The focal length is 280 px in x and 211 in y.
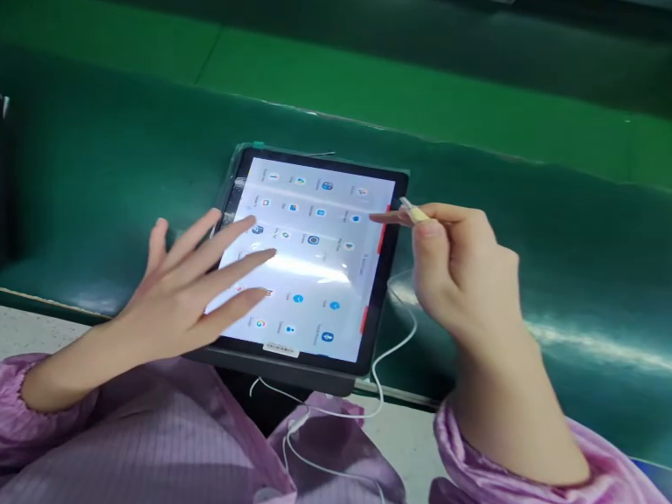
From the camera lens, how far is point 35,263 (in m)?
0.182

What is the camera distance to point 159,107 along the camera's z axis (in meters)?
0.238

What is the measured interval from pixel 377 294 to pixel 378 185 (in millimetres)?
134

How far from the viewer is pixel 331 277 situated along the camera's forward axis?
0.909 feet

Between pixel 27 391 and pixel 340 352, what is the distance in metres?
0.253

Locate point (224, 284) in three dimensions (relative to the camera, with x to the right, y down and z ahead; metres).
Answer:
(-0.069, 0.031, 0.176)

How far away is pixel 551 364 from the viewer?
16.24 inches

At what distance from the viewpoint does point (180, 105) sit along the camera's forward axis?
9.76 inches

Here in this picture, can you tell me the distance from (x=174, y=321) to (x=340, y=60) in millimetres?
438

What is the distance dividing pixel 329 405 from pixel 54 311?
14.00 inches

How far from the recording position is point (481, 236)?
0.233 metres

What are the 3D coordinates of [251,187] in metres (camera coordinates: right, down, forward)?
(-0.072, -0.079, 0.249)

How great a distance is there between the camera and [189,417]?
0.199 meters

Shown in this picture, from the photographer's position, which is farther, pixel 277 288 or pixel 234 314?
pixel 277 288

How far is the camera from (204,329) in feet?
0.563

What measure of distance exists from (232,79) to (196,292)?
0.330 metres

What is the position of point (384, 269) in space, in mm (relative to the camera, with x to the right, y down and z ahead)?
(36, 20, 299)

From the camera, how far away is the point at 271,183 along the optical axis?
0.257 metres

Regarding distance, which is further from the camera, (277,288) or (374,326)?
(374,326)

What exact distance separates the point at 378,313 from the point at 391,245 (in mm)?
80

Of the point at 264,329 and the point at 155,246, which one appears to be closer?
the point at 155,246
